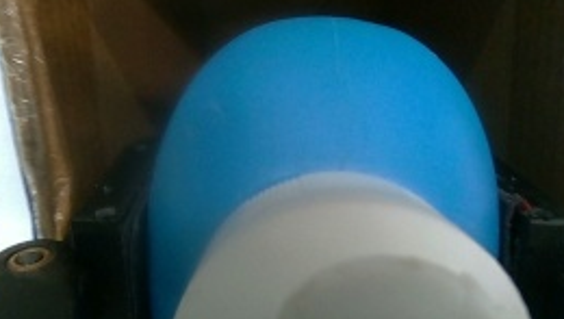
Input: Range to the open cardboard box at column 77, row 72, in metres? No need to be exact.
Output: 0.09 metres
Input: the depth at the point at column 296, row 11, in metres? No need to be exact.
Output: 0.23 metres
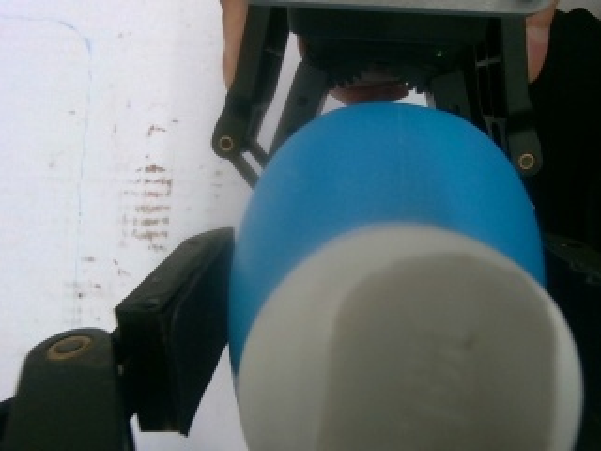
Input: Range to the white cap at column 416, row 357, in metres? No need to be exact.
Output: 0.05 metres
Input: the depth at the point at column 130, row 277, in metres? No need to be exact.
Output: 0.36 metres
